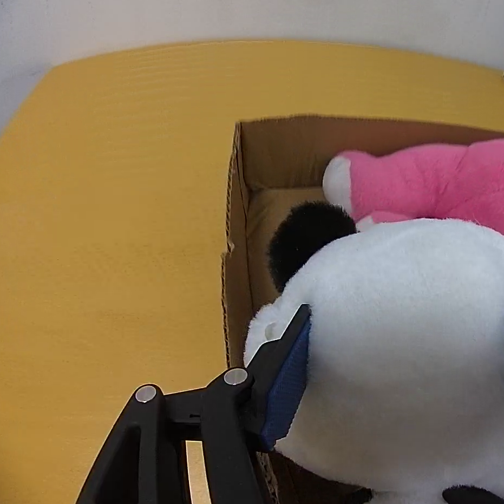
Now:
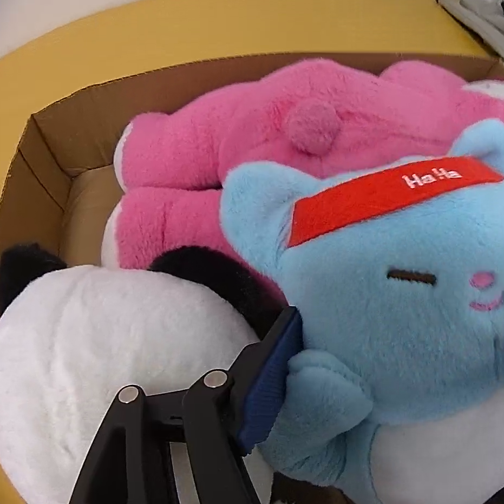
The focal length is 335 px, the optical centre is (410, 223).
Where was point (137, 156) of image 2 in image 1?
[370, 185]
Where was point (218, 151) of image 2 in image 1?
[445, 192]
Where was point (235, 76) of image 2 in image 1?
[431, 136]
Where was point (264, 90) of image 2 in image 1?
[489, 156]
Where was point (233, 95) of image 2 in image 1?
[450, 153]
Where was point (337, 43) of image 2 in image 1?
[447, 113]
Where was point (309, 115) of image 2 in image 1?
out of view
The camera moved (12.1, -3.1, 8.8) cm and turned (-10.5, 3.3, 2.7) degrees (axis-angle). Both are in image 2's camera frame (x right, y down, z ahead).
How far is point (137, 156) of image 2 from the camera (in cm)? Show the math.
Match in image 1: (370, 185)
Lens distortion: too large to triangulate
Estimated depth ≈ 15.4 cm
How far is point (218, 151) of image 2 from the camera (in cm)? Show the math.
Match in image 1: (445, 192)
Lens distortion: too large to triangulate
Estimated depth ≈ 16.4 cm
